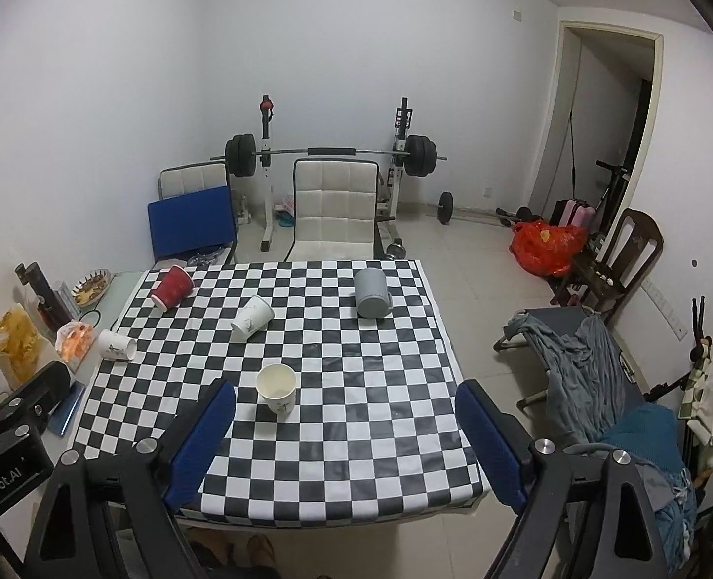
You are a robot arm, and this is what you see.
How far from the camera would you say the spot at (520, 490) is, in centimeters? 6.5 centimeters
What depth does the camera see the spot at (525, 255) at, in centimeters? 222.4 centimeters
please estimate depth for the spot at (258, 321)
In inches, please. 26.2 inches
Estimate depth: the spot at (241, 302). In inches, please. 30.1 inches
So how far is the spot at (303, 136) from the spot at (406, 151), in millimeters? 822 millimeters
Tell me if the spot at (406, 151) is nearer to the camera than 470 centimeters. yes
